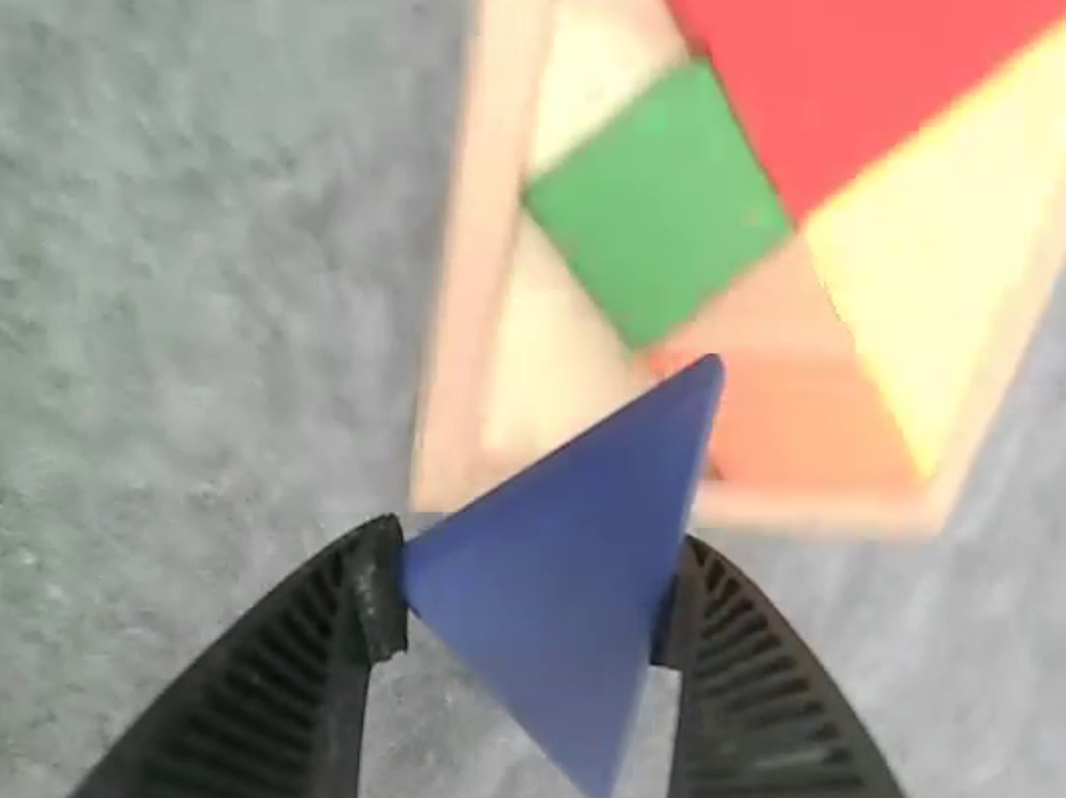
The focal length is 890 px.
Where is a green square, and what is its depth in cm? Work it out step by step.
Pixel: (664, 201)
Opposite edges: (576, 275), (745, 140)
Apparent size = √((745 − 576)² + (275 − 140)²) = 216 px
Physical size ≈ 3.7 cm
Distance from the camera = focal length × physical size / apparent size = 890 × 3.7 / 216 = 15.2 cm
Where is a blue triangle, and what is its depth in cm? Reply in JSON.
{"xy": [566, 558], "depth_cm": 12.0}
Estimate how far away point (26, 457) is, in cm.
15.5
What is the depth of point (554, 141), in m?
0.15
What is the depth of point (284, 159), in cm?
14.3
